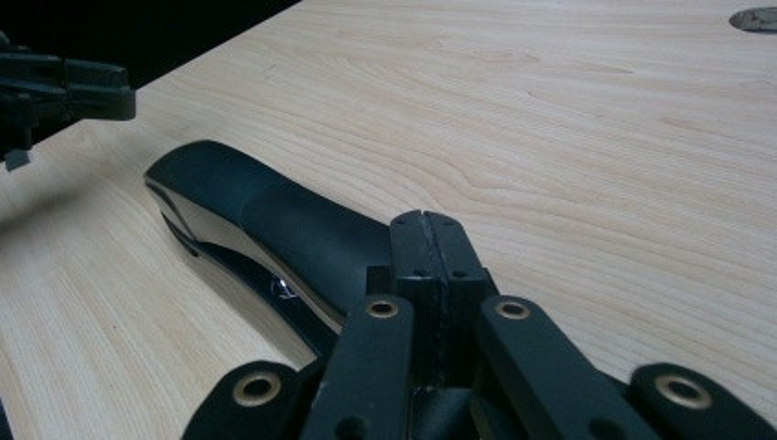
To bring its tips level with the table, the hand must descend 0.08 m.
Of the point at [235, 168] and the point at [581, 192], the point at [235, 168] is higher.
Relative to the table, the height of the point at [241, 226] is 0.05 m.
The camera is 0.17 m above the table.
